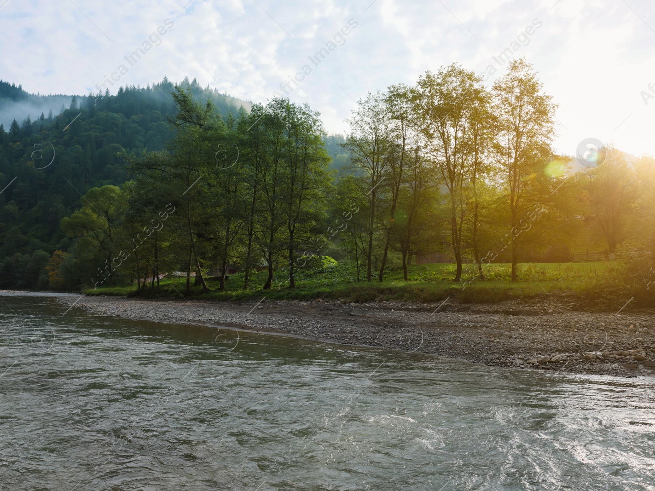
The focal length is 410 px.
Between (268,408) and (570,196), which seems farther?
(570,196)

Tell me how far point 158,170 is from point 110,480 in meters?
46.6

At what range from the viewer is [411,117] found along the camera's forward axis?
35954mm

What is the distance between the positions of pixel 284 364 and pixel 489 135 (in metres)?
27.1

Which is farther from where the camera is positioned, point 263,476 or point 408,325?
point 408,325

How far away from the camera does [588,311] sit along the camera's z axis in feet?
68.5

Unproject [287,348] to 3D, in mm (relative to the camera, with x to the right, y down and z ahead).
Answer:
(-1556, 4010, 16008)

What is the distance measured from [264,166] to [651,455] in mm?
36783

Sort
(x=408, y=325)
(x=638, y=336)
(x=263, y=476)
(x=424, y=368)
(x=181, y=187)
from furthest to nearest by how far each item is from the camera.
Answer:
1. (x=181, y=187)
2. (x=408, y=325)
3. (x=638, y=336)
4. (x=424, y=368)
5. (x=263, y=476)

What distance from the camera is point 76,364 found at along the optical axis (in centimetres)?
1248

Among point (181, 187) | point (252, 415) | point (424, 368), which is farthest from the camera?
point (181, 187)

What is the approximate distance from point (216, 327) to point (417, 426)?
16.2m

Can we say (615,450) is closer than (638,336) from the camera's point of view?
Yes

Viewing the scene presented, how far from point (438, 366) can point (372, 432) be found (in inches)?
231

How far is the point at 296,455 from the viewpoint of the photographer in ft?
21.4

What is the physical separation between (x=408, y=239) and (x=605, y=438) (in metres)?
30.9

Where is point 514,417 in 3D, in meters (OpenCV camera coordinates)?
(3.63, 3.34, 8.08)

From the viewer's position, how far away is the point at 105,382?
1048 centimetres

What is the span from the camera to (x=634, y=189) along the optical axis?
161ft

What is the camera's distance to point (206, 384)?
34.2 ft

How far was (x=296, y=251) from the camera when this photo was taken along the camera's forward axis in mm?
39208

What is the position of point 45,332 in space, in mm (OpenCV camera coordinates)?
(-13699, 4248, 19548)

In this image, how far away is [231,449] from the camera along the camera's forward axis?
6.75 meters
